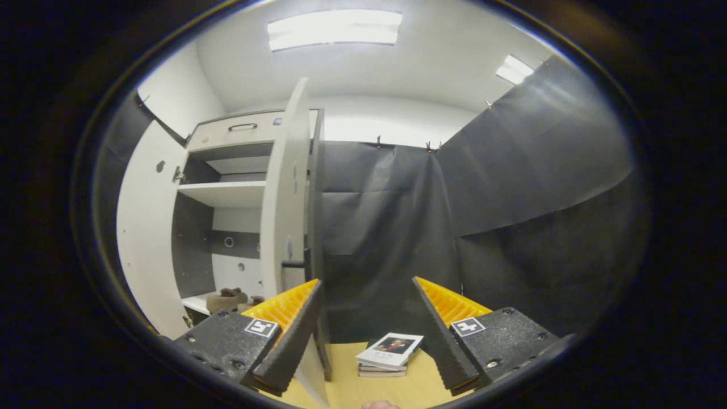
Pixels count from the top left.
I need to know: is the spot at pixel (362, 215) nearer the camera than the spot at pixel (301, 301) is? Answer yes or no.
No
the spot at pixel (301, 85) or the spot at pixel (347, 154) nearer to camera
The spot at pixel (301, 85)
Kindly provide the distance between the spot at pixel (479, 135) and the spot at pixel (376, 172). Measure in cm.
Approximately 67.1 cm
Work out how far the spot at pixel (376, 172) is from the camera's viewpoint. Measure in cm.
Approximately 108.3 cm
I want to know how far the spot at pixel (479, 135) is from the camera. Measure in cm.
Approximately 76.9 cm
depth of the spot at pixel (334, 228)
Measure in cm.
Approximately 95.5 cm
